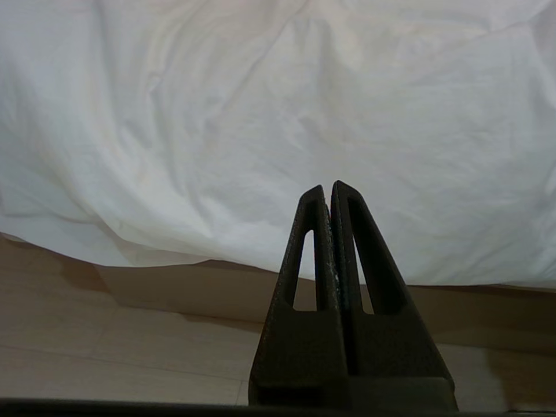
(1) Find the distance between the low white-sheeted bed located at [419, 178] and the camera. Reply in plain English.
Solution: It's 0.336m away.
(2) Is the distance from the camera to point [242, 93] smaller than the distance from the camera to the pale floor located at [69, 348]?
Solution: yes
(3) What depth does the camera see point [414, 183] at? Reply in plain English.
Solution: Estimated at 0.337m.
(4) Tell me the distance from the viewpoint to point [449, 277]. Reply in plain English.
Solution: Looks like 0.386m.
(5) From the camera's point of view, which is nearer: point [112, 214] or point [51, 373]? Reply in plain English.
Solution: Going with point [112, 214].
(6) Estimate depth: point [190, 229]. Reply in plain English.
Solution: It's about 0.356m away.
